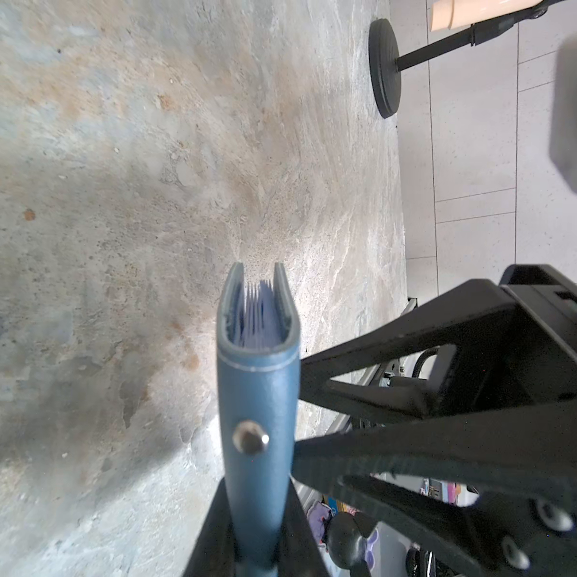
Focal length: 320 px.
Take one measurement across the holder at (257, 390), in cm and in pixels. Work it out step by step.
Physical size ≈ 1.5 cm
Edge pixels: (219, 419), (296, 419)
Size in pixels = 296 − 219 = 77 px
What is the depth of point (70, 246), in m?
0.124
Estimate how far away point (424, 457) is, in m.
0.082
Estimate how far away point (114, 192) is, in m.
0.139
